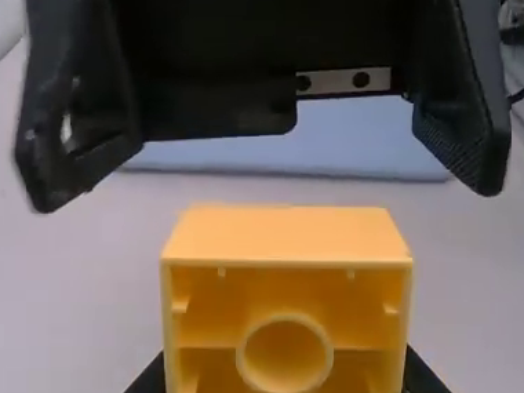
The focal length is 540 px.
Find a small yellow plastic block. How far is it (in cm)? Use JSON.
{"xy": [286, 299], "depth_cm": 6.9}
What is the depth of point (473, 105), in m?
0.10
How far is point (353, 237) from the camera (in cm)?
7.2
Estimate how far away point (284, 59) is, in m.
0.17
